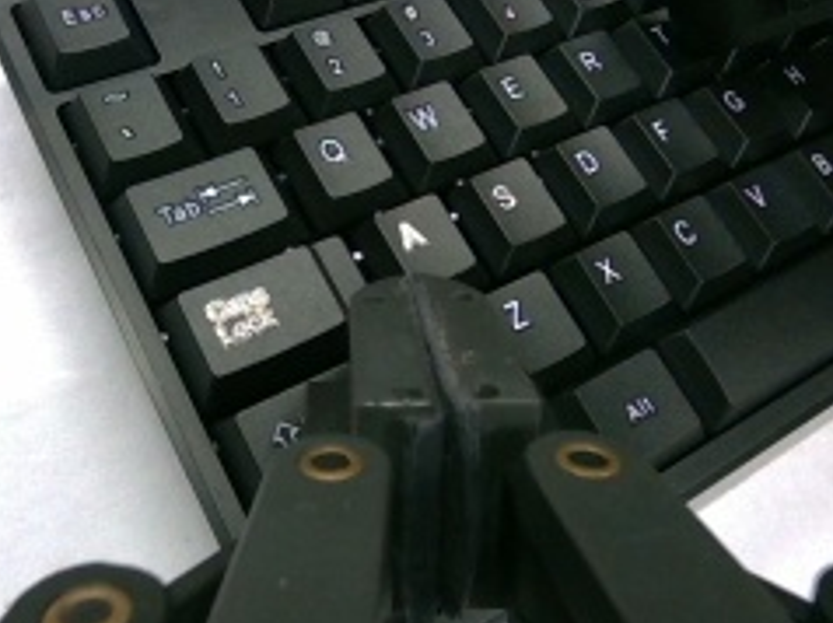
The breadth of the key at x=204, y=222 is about 1.7cm.
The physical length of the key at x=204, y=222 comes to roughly 2.5cm.
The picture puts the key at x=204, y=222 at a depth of 11.6cm.
